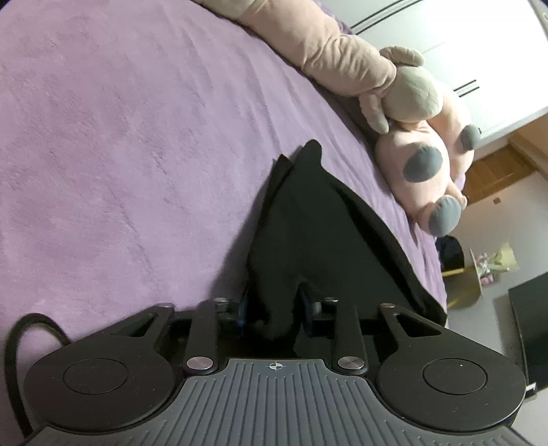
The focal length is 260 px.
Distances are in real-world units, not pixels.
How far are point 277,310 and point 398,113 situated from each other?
523 mm

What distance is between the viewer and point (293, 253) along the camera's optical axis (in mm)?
175

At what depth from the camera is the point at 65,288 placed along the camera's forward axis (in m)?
0.075

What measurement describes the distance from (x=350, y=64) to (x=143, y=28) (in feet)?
1.270

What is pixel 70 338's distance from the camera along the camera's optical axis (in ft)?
0.224

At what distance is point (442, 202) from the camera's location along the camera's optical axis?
522mm

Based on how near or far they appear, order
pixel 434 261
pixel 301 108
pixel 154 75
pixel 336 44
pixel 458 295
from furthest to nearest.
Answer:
pixel 458 295 → pixel 434 261 → pixel 336 44 → pixel 301 108 → pixel 154 75

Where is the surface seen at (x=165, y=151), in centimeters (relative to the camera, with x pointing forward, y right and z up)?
(14.3, -6.7, 4.6)

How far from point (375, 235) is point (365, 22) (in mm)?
1920

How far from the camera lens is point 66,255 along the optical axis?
0.079 meters

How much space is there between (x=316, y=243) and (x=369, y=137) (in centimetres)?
50.2

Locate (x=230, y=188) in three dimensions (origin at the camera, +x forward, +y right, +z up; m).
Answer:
(0.178, -0.031, 0.027)

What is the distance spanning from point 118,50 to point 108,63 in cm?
2.2

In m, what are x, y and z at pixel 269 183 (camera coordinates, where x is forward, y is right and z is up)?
(0.206, -0.005, 0.034)

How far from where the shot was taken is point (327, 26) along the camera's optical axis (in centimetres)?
37.6

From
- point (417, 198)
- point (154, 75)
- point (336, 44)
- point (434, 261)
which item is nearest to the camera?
point (154, 75)

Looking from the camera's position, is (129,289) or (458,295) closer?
(129,289)

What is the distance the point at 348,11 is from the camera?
131.6 cm

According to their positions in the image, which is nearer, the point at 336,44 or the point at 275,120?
the point at 275,120

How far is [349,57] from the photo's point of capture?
0.403 metres

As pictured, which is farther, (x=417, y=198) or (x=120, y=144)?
(x=417, y=198)

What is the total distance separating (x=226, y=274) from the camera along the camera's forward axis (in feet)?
0.477

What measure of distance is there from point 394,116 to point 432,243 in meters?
0.585
